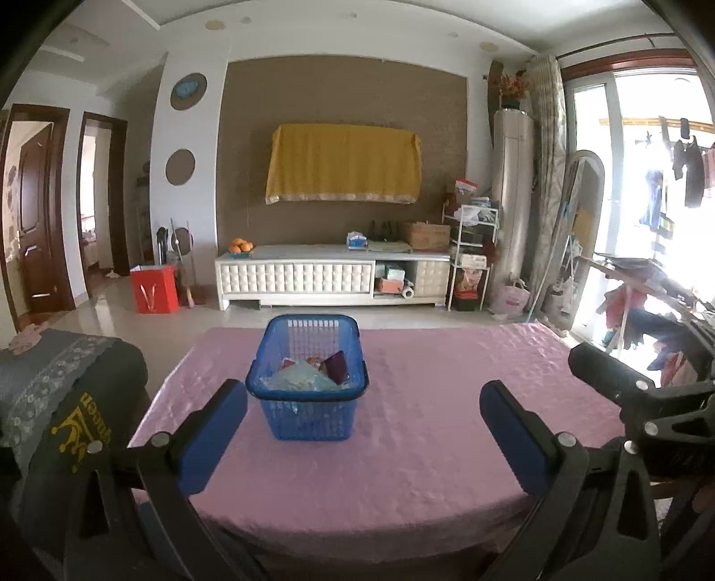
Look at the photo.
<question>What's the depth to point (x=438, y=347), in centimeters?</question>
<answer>71.4 cm</answer>
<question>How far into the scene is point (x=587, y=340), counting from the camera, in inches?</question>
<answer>60.4 in</answer>
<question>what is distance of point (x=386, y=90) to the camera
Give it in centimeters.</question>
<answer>170.3 cm</answer>
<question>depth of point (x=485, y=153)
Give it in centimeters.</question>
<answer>194.2 cm</answer>
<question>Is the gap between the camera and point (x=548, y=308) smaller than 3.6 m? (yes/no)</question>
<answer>yes</answer>
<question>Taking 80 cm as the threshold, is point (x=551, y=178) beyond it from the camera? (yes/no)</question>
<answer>yes</answer>
